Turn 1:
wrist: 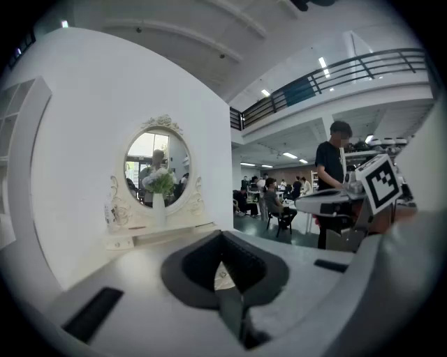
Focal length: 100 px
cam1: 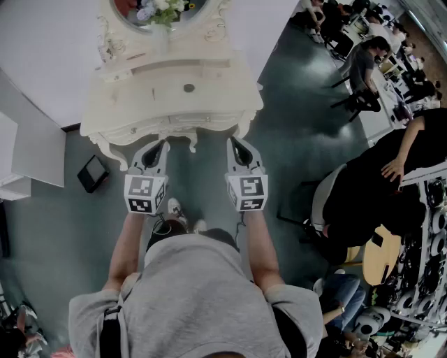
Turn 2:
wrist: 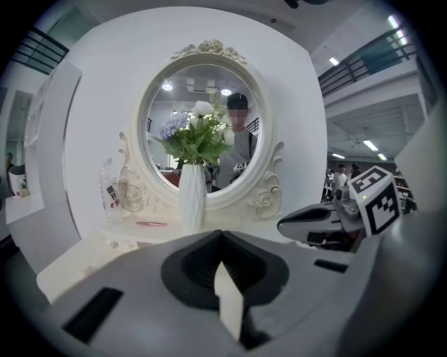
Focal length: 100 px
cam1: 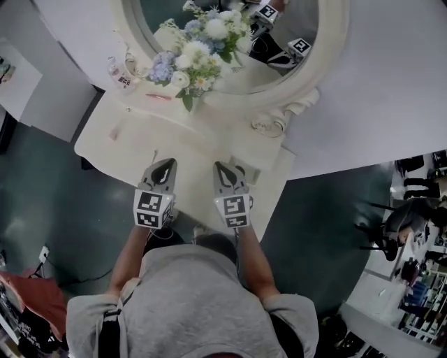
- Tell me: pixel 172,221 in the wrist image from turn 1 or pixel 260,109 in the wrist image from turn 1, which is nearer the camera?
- pixel 172,221 in the wrist image from turn 1
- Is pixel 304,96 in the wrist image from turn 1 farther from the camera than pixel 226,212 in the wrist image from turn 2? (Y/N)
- Y
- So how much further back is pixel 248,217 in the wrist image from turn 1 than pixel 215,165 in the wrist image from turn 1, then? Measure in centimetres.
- approx. 245.7 cm
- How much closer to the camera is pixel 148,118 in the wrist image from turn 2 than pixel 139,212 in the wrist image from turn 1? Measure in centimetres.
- 22.8 cm
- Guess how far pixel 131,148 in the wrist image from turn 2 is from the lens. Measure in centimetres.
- approx. 29.3 cm
